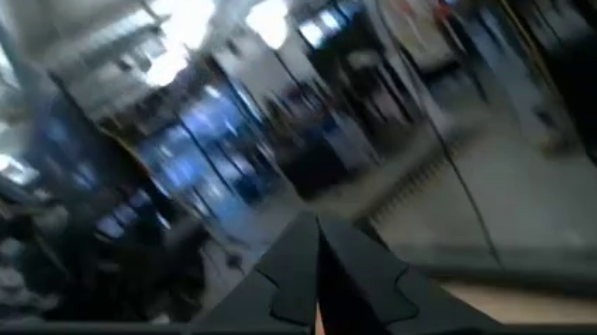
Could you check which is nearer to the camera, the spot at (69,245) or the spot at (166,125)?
spot at (69,245)
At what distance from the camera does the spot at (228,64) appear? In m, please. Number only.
4.64
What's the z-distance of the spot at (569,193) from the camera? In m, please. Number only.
2.18
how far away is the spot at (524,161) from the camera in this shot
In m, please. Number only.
2.76
